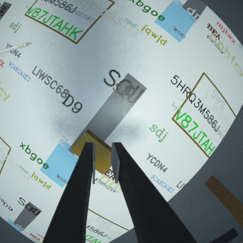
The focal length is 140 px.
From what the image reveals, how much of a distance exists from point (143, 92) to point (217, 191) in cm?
137.3

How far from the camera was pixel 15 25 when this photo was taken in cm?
19.8

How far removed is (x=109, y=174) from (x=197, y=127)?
0.196m

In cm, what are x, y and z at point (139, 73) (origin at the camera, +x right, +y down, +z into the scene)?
(3.3, -8.2, 23.5)

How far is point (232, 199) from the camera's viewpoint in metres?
0.832

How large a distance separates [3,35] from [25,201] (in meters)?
0.418

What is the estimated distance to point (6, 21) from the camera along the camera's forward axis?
0.631 feet

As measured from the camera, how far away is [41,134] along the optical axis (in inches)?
9.51

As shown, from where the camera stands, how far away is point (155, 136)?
0.834 ft

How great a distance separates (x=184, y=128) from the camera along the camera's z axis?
10.06 inches

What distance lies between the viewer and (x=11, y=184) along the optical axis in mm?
258

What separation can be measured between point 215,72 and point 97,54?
0.239 m

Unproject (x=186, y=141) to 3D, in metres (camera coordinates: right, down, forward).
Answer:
(0.130, 0.039, 0.260)

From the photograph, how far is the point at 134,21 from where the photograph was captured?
0.218 metres
